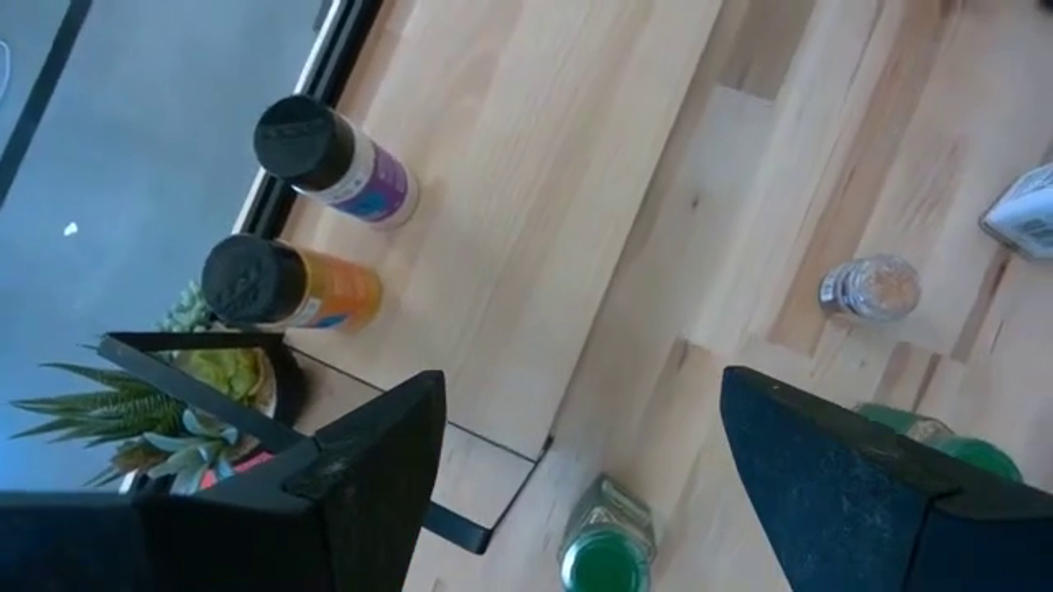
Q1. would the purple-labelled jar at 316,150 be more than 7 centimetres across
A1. No.

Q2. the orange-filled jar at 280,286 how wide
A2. About 4.1 centimetres.

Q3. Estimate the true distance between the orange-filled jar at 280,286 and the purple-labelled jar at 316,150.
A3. About 6.9 centimetres.

